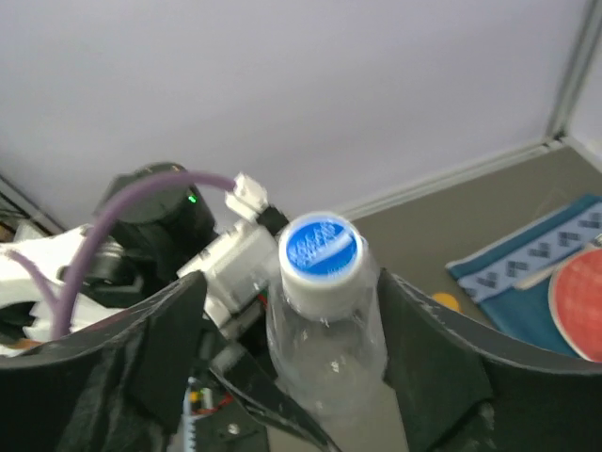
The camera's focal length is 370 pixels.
Query: Is the cap at x=323, y=250 inside the sphere of radius 0.06 m centered on the gripper fingertips? Yes or no?
Result: Yes.
Query: Left or right: which lateral move takes the gripper away from the bottle at x=324, y=327?
Result: Left.
Query: To head to the cap at x=323, y=250, should the bottle at x=324, y=327 move down or up in the image?
Result: Up.
